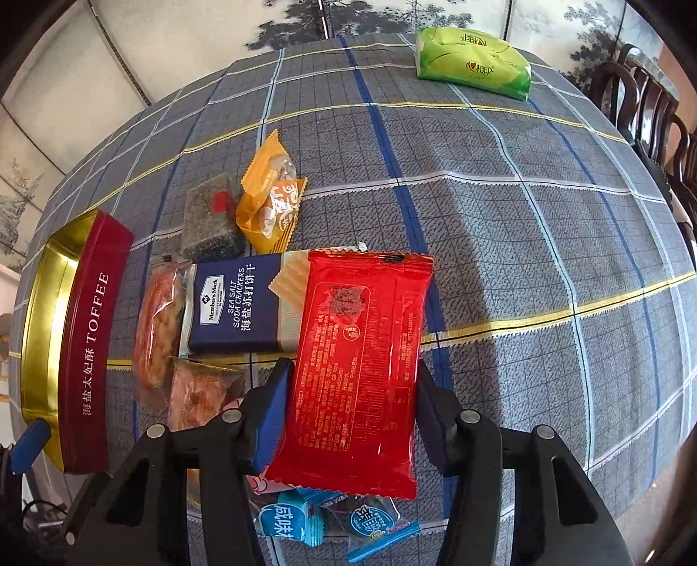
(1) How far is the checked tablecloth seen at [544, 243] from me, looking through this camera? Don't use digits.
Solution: One hundred forty-eight millimetres
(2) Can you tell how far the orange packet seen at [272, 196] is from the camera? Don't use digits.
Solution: One hundred forty-five millimetres
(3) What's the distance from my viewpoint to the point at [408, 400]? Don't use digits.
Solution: Ninety-eight millimetres
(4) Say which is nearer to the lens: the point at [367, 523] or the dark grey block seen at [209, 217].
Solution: The point at [367, 523]
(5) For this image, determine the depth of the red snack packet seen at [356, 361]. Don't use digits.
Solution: One hundred seven millimetres
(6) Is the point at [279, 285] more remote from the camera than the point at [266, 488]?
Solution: Yep
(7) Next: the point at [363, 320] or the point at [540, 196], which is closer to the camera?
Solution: The point at [363, 320]
